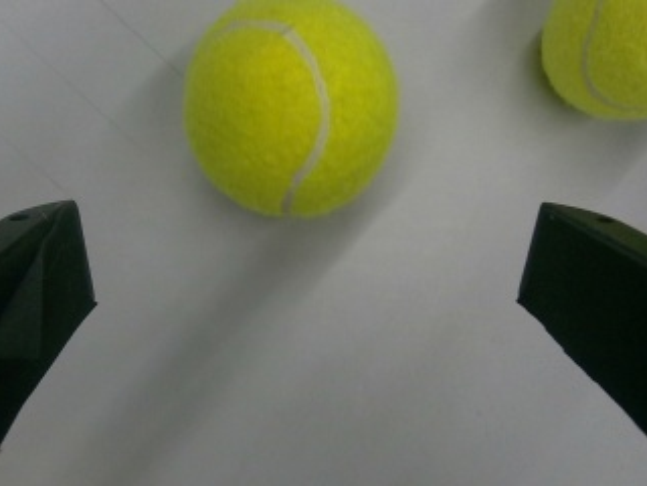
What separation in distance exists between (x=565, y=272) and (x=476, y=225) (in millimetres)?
113

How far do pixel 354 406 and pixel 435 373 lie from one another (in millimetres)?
37

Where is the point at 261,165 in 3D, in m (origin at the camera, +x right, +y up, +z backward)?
(-0.017, 0.021, -0.118)

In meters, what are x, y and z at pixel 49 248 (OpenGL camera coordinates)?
(-0.046, -0.001, -0.069)

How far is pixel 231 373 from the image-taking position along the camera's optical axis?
0.165m

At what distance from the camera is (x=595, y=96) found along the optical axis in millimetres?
171

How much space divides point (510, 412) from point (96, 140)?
0.201 metres

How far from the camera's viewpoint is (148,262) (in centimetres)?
15.9

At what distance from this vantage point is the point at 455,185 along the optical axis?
0.625ft

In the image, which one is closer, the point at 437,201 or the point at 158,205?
the point at 158,205

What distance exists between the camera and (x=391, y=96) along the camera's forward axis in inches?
5.01

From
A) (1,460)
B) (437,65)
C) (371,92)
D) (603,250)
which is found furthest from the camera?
(437,65)

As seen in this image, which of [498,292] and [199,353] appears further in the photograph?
[498,292]

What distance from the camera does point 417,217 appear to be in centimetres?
18.6

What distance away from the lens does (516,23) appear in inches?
7.87

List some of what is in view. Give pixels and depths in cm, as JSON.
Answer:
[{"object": "fuzzy yellow ball", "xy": [292, 108], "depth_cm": 11.1}]

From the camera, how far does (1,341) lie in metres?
0.059

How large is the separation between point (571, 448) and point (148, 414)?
18.0 cm
